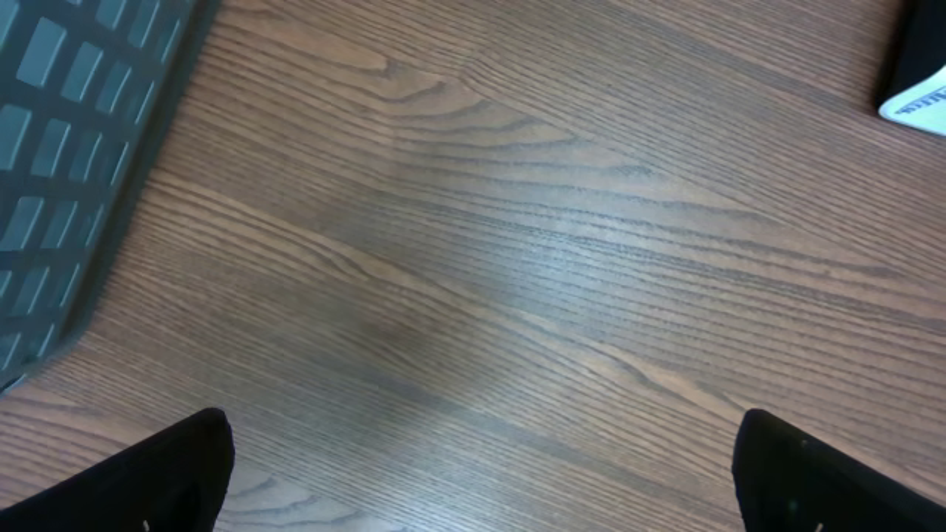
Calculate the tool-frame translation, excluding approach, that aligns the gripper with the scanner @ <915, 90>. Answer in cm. Move the gripper 26.4 centimetres right and 4.2 centimetres up.
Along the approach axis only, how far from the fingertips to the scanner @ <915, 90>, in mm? 232 millimetres in the pointing direction.
